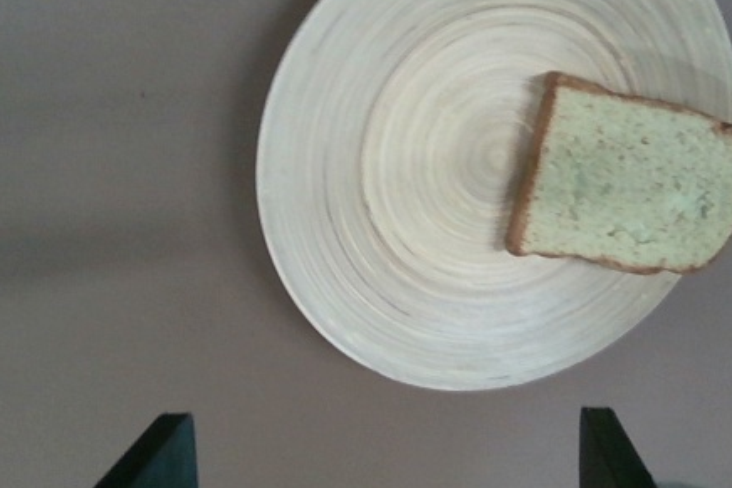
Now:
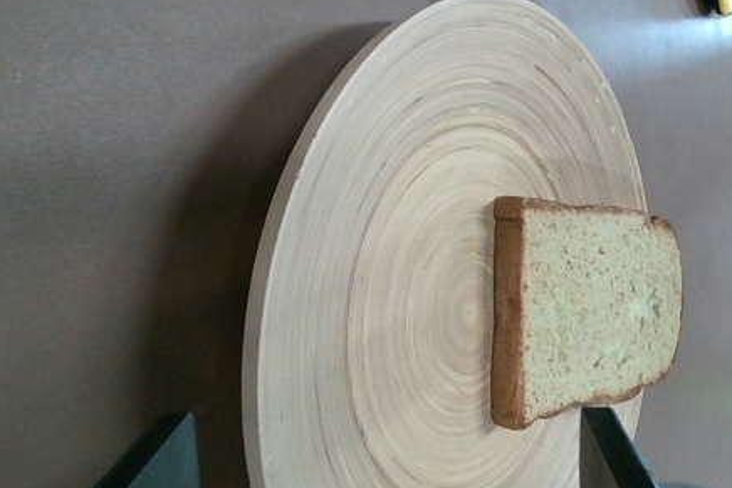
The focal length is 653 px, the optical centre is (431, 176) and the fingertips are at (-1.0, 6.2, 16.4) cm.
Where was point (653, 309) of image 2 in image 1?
[700, 209]
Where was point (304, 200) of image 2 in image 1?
[314, 44]
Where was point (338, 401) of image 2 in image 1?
[346, 181]
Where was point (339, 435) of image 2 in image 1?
[343, 201]
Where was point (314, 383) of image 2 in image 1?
[323, 161]
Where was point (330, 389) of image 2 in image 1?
[339, 171]
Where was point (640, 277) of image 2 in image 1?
[689, 176]
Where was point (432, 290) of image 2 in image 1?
[459, 130]
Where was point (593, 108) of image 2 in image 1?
[684, 6]
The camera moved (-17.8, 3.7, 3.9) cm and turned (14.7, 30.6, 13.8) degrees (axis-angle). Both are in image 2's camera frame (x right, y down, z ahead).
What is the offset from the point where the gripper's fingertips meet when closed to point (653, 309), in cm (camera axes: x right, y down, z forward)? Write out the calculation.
Same point in image 1: (700, 209)
Lens distortion: small
With the camera's turn undone = (700, 209) rotated by (-14.7, -30.6, -13.8) degrees = (362, 354)
Disparity in x = 362 - 653 = -291 px
Pixels from centre = 362 - 431 = -69 px
Depth = (focal length · move right - pixels from centre · move ahead) / disparity = (653 · (-17.8) - (-69) · 3.9) / (-291) = (-11623.4 - (-269.1)) / (-291) = -11354.3 / (-291) = 39.0 cm
Right of the camera = (x - centre x) · depth / focal length = (653 - 431) · 39.0 / 653 = 13.3 cm
Down from the camera = (y - centre y) · depth / focal length = (309 - 176) · 39.0 / 653 = 7.9 cm
Offset = (right, down, depth) - fingertips = (13.3, 7.9, 39.0) - (-1.0, 6.2, 16.4) = (14.3, 1.7, 22.6) cm
Would the fingertips close on that exact spot? no
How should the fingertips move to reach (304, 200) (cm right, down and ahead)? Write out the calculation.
Same point in image 1: (314, 44)
Lens distortion: small
With the camera's turn undone = (314, 44) rotated by (-14.7, -30.6, -13.8) degrees = (-142, 294)
Disparity in x = -142 - 304 = -446 px
Pixels from centre = -142 - 431 = -573 px
Depth = (focal length · move right - pixels from centre · move ahead) / disparity = (653 · (-17.8) - (-573) · 3.9) / (-446) = (-11623.4 - (-2234.7)) / (-446) = -9388.7 / (-446) = 21.1 cm
Right of the camera = (x - centre x) · depth / focal length = (304 - 431) · 21.1 / 653 = -4.1 cm
Down from the camera = (y - centre y) · depth / focal length = (200 - 176) · 21.1 / 653 = 0.8 cm
Offset = (right, down, depth) - fingertips = (-4.1, 0.8, 21.1) - (-1.0, 6.2, 16.4) = (-3.1, -5.4, 4.7) cm
Would the fingertips close on that exact spot? no
